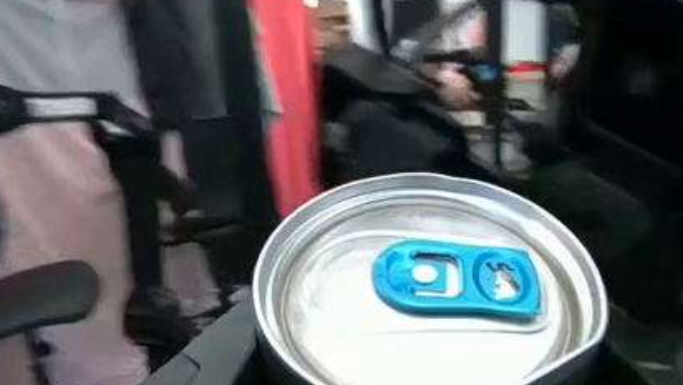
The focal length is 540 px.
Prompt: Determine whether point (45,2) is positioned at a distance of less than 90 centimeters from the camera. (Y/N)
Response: N

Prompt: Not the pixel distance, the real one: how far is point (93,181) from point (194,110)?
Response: Roughly 49 centimeters

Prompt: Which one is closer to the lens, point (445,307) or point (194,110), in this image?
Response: Point (445,307)

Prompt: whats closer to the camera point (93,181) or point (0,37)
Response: Point (0,37)

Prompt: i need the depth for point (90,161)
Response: Roughly 216 centimeters

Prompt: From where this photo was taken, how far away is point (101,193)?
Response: Roughly 222 centimeters

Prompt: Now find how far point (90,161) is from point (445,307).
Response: Roughly 231 centimeters

